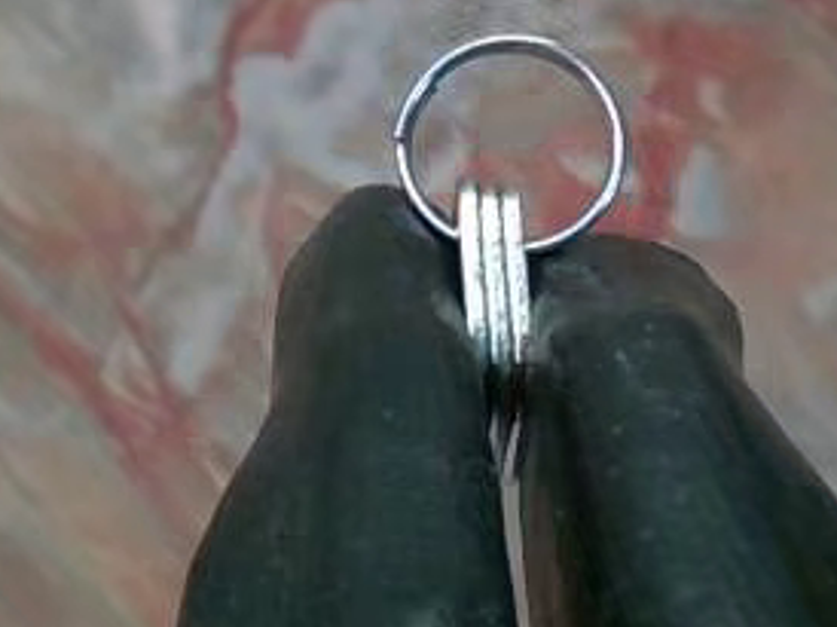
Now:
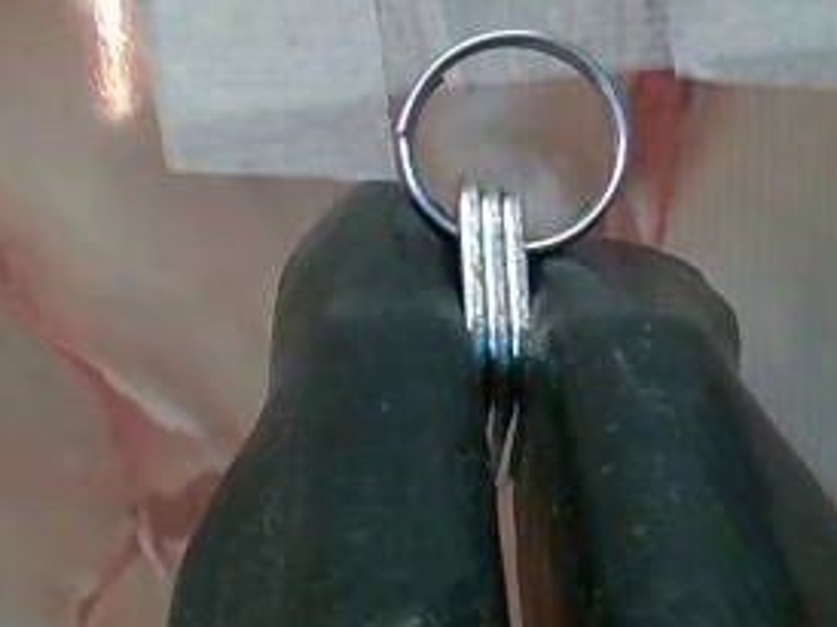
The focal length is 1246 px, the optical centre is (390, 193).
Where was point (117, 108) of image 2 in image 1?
out of view
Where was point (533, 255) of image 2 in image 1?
on the gripper
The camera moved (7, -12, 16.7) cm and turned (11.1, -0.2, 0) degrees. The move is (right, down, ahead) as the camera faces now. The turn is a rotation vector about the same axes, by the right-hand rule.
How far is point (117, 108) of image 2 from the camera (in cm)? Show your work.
In image 1: out of view, so can't triangulate
Depth: about 15.3 cm
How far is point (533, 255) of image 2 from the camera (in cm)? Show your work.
In image 1: it moves with the camera, so can't triangulate
Depth: about 10.8 cm
